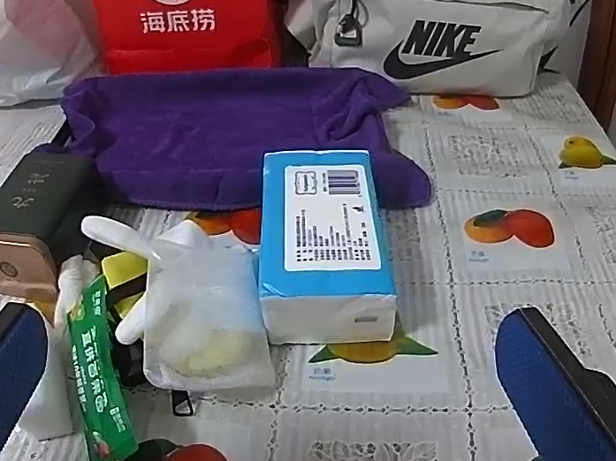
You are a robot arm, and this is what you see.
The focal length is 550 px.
(1) Copying the photo's arrangement of the blue tissue pack and the grey Nike pouch onto a shelf, which side would the blue tissue pack occupy, left or right?
Solution: left
(2) If the blue tissue pack were pushed directly away from the grey Nike pouch, would it move to the left or right in the image?
Solution: left
(3) Would someone be mistaken to describe the grey Nike pouch as bigger than the blue tissue pack?
Solution: no
(4) When carrying the blue tissue pack past obstacles, does the arm need less clearance than with the grey Nike pouch?
Solution: yes
(5) If you guide a person facing the camera toward the purple towel at (x=164, y=138) by clock directions, with 12 straight ahead, is it closer to 3 o'clock or 9 o'clock?
Solution: 3 o'clock
